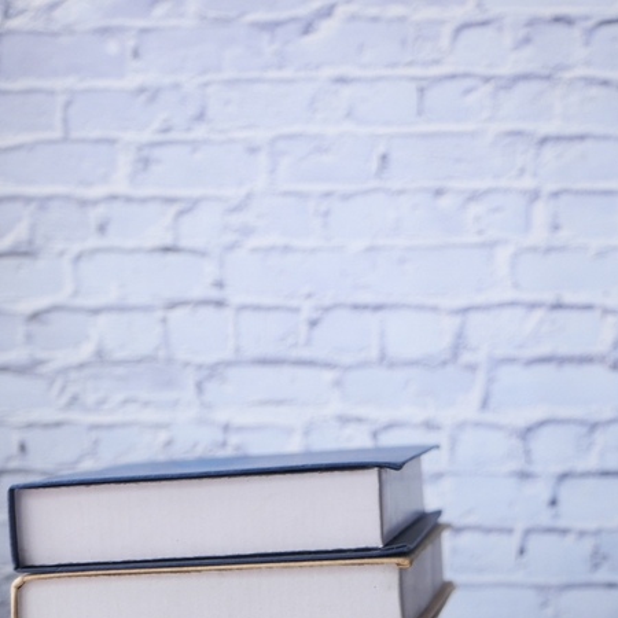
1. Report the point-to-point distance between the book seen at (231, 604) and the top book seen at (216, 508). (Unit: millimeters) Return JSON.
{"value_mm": 38}
